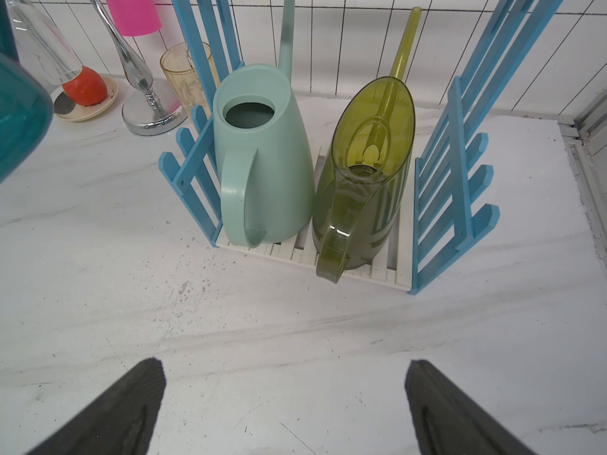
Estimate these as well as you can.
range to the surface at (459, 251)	24 centimetres
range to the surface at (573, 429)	28 centimetres
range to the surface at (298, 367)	31 centimetres
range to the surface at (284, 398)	29 centimetres
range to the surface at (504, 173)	44 centimetres
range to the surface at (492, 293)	35 centimetres
